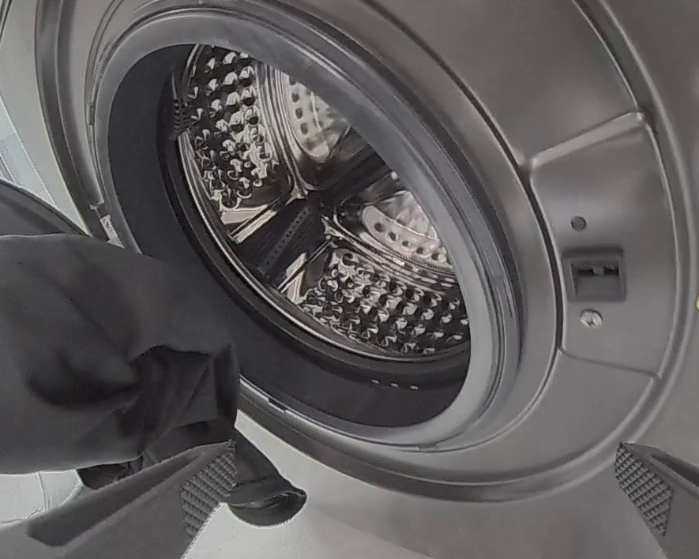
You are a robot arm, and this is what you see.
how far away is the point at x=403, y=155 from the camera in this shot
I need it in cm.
14.1cm
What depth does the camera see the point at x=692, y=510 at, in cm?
6.0cm
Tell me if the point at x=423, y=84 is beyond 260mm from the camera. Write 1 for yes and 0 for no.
0
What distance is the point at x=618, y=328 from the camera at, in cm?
13.7cm
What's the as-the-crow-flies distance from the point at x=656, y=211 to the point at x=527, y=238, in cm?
4.8cm
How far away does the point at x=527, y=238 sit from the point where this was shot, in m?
0.140m
